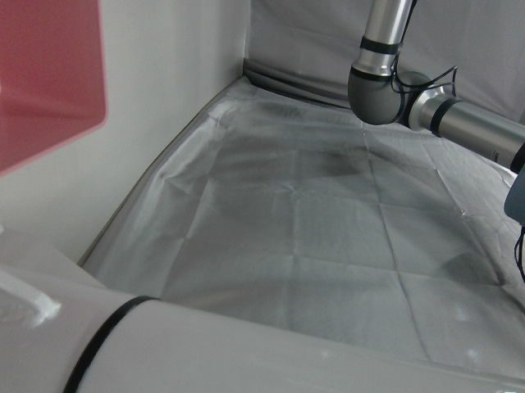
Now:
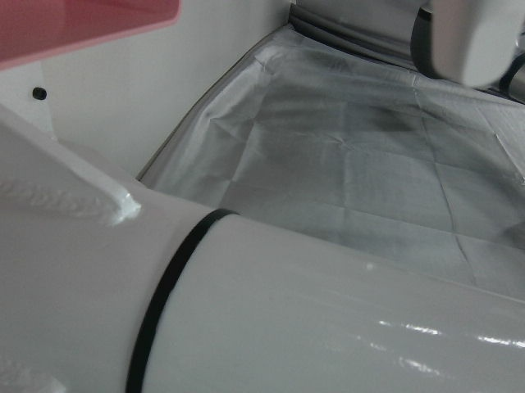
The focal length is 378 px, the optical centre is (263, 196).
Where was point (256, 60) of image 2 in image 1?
[210, 116]
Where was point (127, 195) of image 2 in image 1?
[46, 298]
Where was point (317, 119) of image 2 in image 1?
[269, 168]
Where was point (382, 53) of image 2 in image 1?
[332, 98]
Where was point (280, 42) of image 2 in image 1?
[234, 97]
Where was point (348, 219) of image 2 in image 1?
[296, 267]
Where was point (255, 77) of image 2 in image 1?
[209, 133]
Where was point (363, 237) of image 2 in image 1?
[310, 284]
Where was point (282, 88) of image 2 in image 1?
[236, 141]
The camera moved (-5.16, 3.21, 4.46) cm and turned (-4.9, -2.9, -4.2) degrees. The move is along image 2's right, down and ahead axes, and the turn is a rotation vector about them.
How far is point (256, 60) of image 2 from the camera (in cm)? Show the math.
In image 1: (210, 116)
Lens distortion: small
Corrected for the turn = (210, 116) rotated by (4.9, 2.9, 4.2) degrees = (236, 79)
Disparity in x = 236 - 256 = -20 px
Pixels from centre = 236 - 263 = -27 px
Depth = (focal length * move right - pixels from centre * move ahead) / disparity = (378 * (-5.16) - (-27) * 4.46) / (-20) = (-1950.48 - (-120.42)) / (-20) = -1830.06 / (-20) = 91.5 cm
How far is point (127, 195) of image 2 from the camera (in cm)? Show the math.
In image 1: (46, 298)
Lens distortion: small
Corrected for the turn = (46, 298) rotated by (4.9, 2.9, 4.2) degrees = (69, 247)
Disparity in x = 69 - 127 = -58 px
Pixels from centre = 69 - 263 = -194 px
Depth = (focal length * move right - pixels from centre * move ahead) / disparity = (378 * (-5.16) - (-194) * 4.46) / (-58) = (-1950.48 - (-865.24)) / (-58) = -1085.24 / (-58) = 18.7 cm
